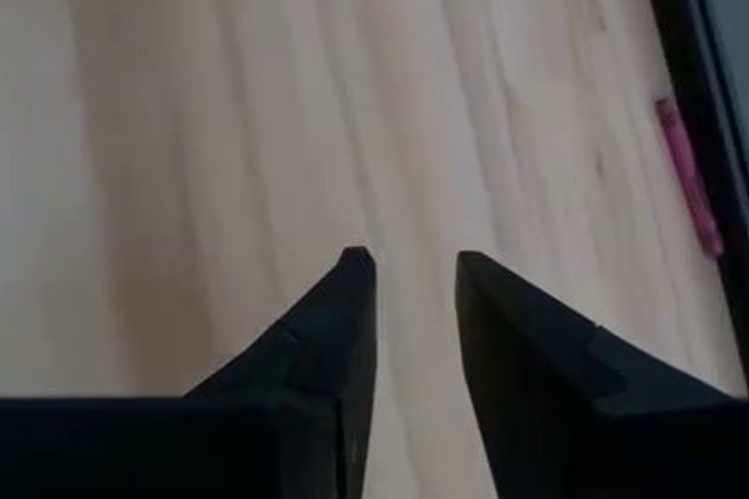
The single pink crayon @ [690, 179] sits 24.2 cm from the gripper's fingertips.
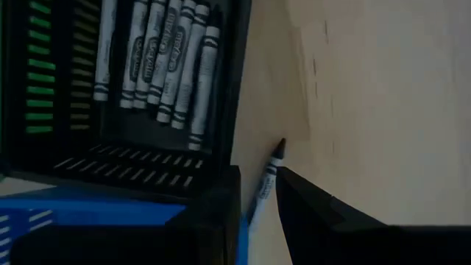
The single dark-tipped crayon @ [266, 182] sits 5.5 cm from the gripper's fingertips.
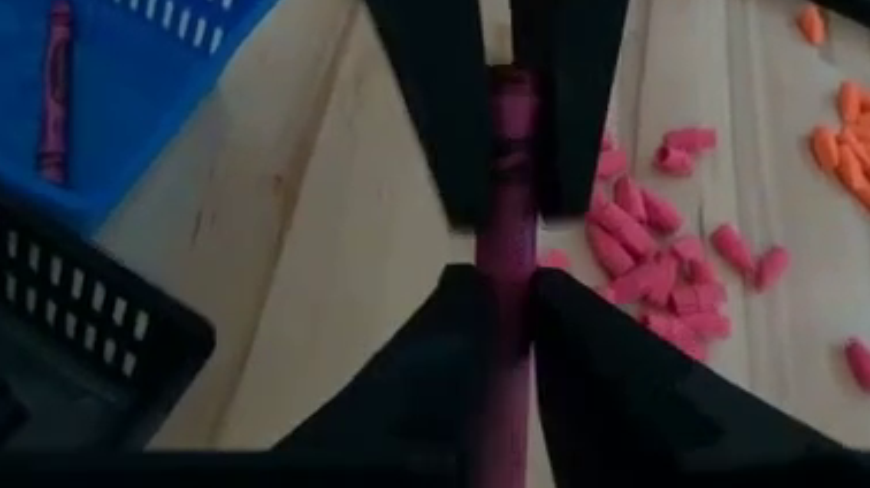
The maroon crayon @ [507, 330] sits 0.8 cm from the gripper's fingertips.
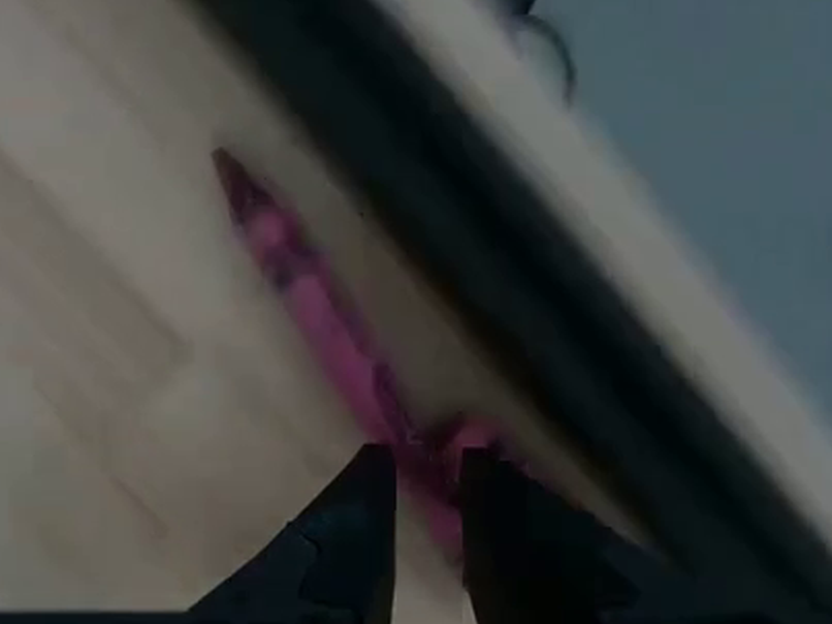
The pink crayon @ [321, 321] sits 3.3 cm from the gripper's fingertips.
